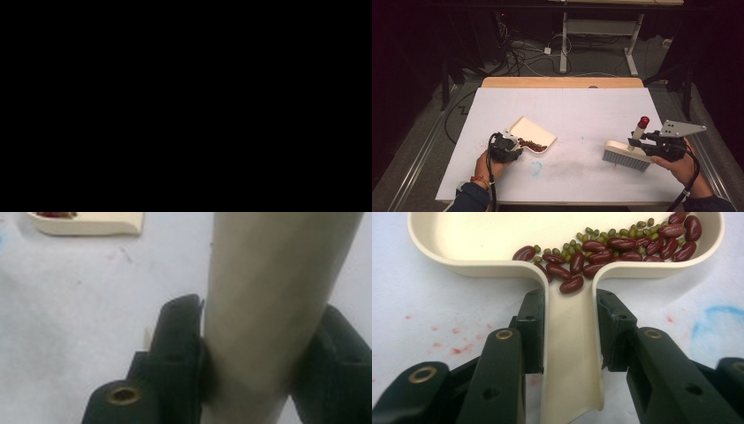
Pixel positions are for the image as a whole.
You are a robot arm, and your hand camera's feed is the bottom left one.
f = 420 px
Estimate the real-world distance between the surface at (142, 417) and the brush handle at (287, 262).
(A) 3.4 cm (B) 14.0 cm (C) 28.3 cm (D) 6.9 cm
A
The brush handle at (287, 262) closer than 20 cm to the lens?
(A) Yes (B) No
A
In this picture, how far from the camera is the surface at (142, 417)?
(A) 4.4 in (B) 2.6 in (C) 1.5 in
B
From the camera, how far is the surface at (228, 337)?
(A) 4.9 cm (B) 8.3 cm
B
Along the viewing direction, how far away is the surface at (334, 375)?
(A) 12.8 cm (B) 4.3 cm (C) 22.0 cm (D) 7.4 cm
D
